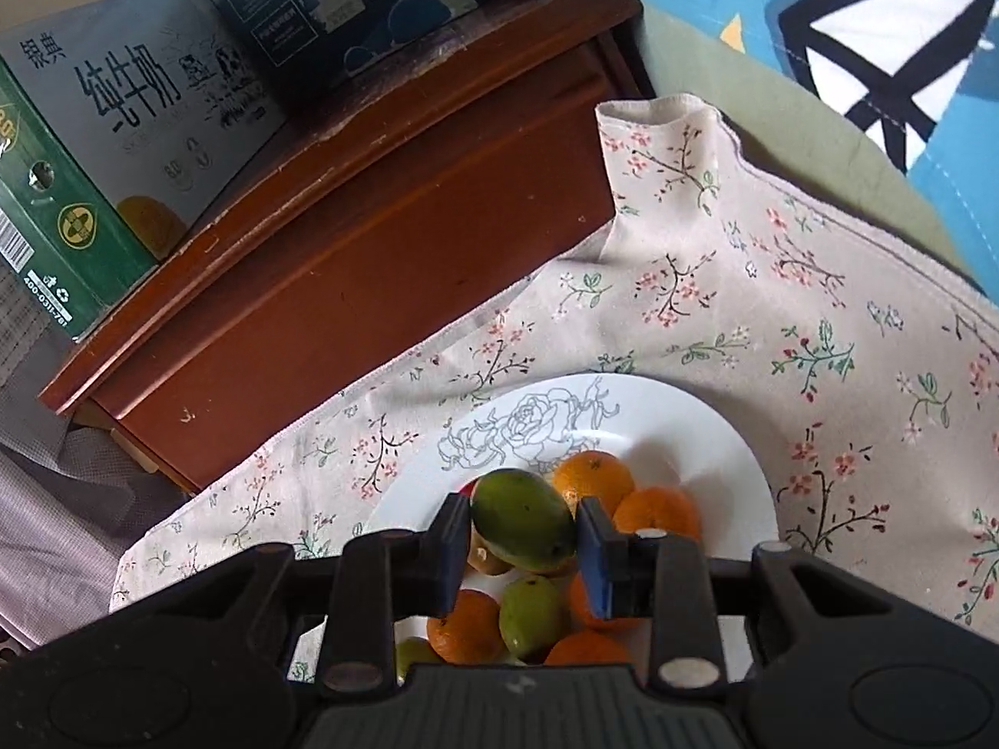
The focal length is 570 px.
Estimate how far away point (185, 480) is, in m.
0.421
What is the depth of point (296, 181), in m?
0.281
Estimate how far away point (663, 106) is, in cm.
25.9
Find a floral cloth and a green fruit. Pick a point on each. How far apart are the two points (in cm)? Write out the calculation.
Floral cloth: pixel (931, 448), depth ≈ 17.6 cm
Green fruit: pixel (521, 514), depth ≈ 13.8 cm
Offset across the image ≈ 15.7 cm
Depth offset = 17.6 − 13.8 = 3.8 cm
Straight-line distance = √(offset across the image² + depth offset²) = √(15.7² + 3.8²) = 16.2 cm
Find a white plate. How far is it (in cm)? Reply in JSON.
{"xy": [670, 438], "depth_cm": 24.2}
